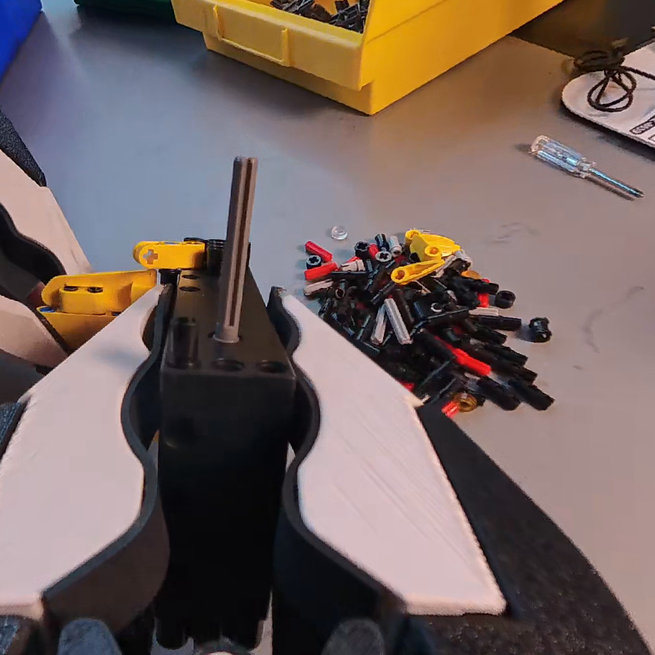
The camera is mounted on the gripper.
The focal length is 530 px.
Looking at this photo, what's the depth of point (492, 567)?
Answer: roughly 7.1 centimetres
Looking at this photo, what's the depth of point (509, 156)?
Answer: roughly 31.6 centimetres
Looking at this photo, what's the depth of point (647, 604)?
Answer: roughly 16.9 centimetres
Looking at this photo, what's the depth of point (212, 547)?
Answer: roughly 10.2 centimetres
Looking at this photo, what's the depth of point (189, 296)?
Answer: roughly 12.3 centimetres
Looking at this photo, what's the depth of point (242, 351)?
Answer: roughly 10.1 centimetres
